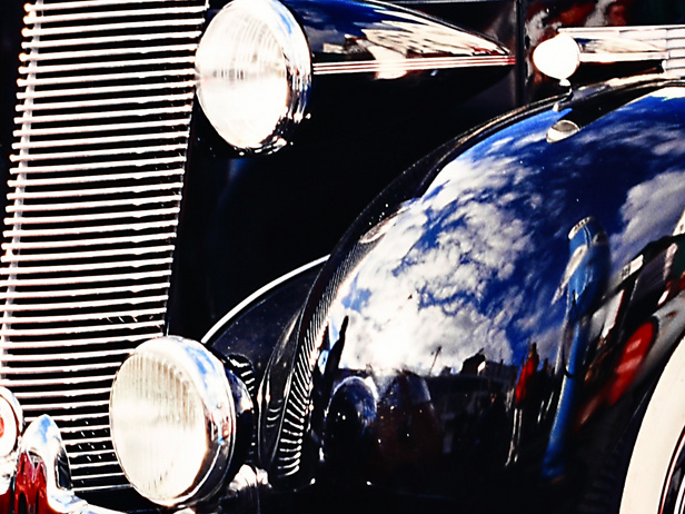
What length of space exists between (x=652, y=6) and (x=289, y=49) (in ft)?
2.83

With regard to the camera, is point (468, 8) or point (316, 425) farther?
point (468, 8)

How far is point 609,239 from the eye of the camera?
182 centimetres

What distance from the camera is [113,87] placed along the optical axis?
2241 millimetres

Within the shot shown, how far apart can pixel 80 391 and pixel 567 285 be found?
842mm

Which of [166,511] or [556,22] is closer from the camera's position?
[166,511]

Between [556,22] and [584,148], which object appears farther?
[556,22]

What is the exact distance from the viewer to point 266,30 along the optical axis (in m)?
2.11

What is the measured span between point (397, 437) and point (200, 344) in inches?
14.2

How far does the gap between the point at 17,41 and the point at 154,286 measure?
1.41ft

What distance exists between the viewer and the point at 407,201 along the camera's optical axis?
200 cm

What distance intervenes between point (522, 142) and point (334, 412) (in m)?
0.47

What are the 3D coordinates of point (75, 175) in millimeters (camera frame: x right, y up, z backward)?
(-400, 123, -2260)

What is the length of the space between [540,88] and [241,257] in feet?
2.05

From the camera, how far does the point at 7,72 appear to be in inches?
90.5

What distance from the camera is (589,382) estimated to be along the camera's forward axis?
175 cm

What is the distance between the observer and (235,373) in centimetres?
201

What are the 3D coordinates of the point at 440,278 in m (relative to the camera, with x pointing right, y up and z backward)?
(0.13, -0.03, -1.86)

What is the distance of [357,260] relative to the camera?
6.44 ft

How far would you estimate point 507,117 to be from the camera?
84.4 inches

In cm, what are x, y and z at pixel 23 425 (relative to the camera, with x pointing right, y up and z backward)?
(-47, -25, -221)
